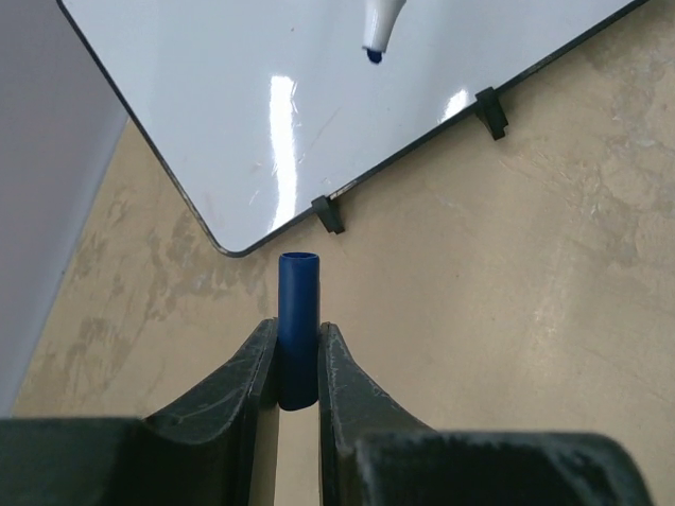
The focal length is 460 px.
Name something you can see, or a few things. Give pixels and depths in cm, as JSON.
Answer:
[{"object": "short blue cap", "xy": [298, 300], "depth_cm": 12.3}]

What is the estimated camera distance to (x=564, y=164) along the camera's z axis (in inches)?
13.12

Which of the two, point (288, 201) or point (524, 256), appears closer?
point (524, 256)

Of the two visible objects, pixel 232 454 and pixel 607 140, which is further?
pixel 607 140

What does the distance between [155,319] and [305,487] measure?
0.24 meters

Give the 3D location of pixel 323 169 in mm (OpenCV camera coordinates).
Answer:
(-12, -69, 379)

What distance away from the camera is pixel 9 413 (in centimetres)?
58.1

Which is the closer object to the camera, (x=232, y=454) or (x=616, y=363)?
(x=232, y=454)

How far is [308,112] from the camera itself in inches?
14.60

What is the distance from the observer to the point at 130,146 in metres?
0.59

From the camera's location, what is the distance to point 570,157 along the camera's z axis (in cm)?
33.3

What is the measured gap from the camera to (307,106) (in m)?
0.37

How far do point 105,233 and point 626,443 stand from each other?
573mm

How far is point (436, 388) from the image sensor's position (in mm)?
336

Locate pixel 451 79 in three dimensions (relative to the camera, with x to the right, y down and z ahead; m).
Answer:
(0.085, -0.130, 0.342)

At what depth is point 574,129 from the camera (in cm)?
33.6

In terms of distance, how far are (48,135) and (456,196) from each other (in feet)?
1.69

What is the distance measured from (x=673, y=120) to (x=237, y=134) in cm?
32.1
